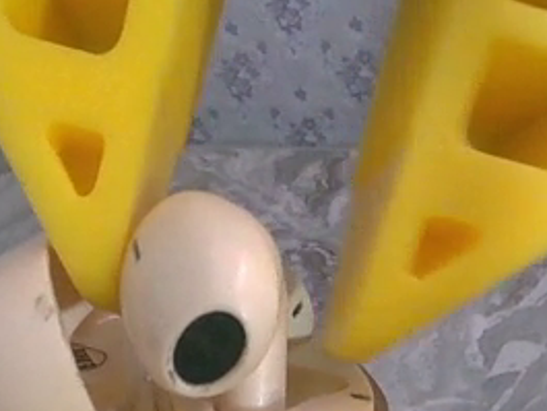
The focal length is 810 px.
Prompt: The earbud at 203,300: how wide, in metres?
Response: 0.014 metres

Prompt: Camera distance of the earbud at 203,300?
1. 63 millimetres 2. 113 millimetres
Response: 1. 63 millimetres

